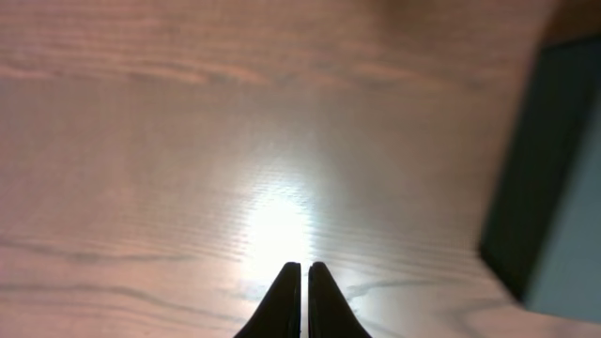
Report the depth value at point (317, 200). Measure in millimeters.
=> approximately 291mm
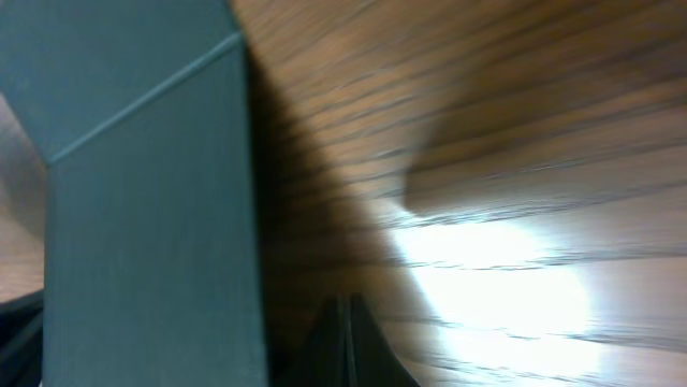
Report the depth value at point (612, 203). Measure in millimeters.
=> approximately 85mm
